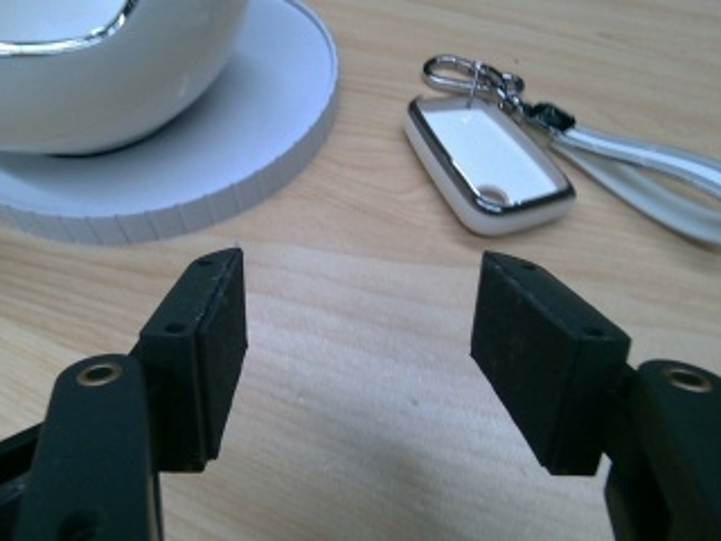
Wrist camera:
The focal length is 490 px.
Depth reading at point (x=643, y=80) (cm)? Roughly is fine. Reply in plain English. Around 24 centimetres.
Of the white strap at pixel (x=674, y=167) and point (x=37, y=420), which one is farther from the camera? Reply in plain English. The white strap at pixel (x=674, y=167) is the more distant one.
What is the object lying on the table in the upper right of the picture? A key fob with a strap
Find the distance between point (x=235, y=488) and the camera. (Unit: cm) Roughly is fine. Reply in plain English. I'd estimate 13 centimetres.
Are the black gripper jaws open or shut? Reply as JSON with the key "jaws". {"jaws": "open"}
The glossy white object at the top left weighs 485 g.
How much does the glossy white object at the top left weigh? The glossy white object weighs 485 g.
How far is point (x=102, y=64) from me, looking through this camera (cm)? Roughly is fine. Reply in plain English. It's about 12 centimetres away.
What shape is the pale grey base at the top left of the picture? Round, like a flat disc
